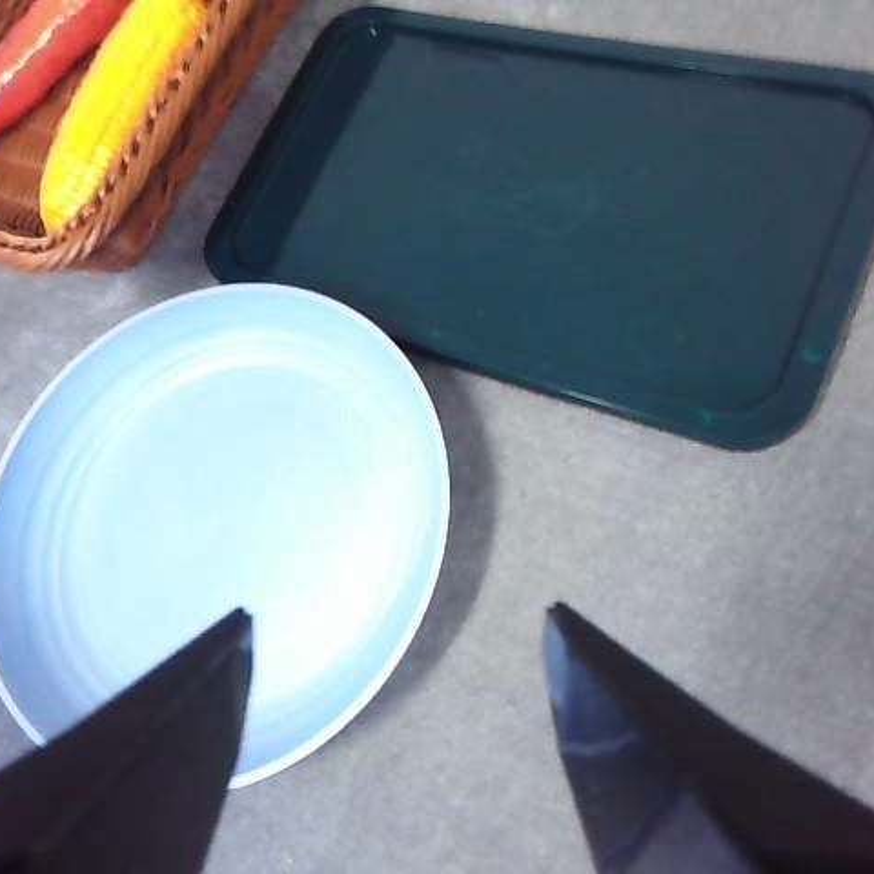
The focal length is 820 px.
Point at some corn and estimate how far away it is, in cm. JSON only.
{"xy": [113, 108], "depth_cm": 35.2}
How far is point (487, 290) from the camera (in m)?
0.333
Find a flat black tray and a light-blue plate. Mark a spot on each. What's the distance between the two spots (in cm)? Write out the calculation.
Flat black tray: at (565, 219), depth ≈ 33.4 cm
Light-blue plate: at (210, 519), depth ≈ 33.7 cm
Gap in the image plane ≈ 19.0 cm
Depth gap = 33.7 - 33.4 = 0.3 cm
Total distance = sqrt(gap in the image plane^2 + depth gap^2) = sqrt(19.0^2 + 0.3^2) = 19.0 cm
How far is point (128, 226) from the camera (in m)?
0.364
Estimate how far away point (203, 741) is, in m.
0.098
